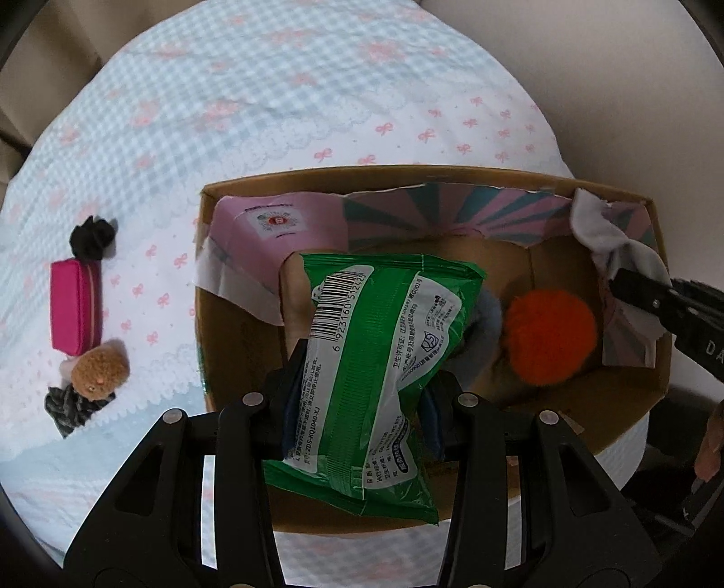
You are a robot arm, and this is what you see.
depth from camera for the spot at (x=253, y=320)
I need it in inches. 6.0 inches
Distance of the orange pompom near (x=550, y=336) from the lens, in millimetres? 152 millimetres
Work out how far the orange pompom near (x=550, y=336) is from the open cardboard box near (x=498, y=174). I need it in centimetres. 11.2 centimetres
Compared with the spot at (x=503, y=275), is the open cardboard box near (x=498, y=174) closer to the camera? yes
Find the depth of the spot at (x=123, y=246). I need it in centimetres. 20.7 centimetres
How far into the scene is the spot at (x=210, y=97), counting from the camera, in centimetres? 22.6 centimetres
